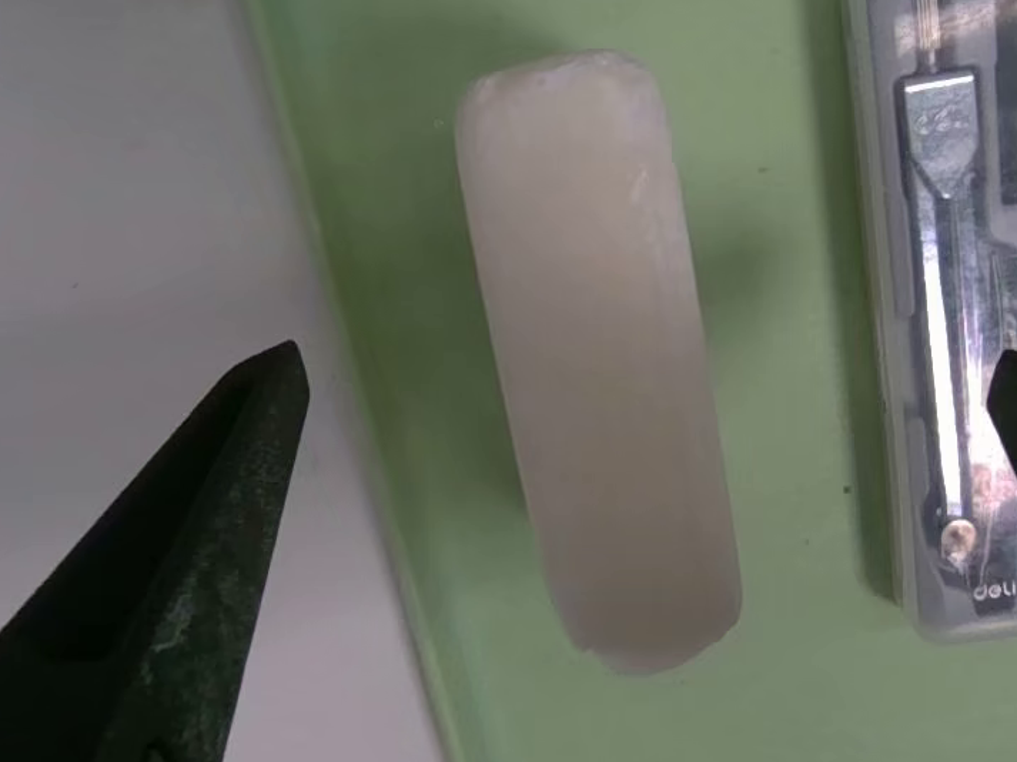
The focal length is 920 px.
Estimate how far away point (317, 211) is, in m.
0.173
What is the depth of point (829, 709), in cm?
19.3
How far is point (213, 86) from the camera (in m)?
0.168
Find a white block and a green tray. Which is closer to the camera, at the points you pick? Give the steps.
White block: pixel (571, 186), depth ~ 11.1 cm
Green tray: pixel (849, 757), depth ~ 19.5 cm
Depths: 11.1 < 19.5
Answer: white block
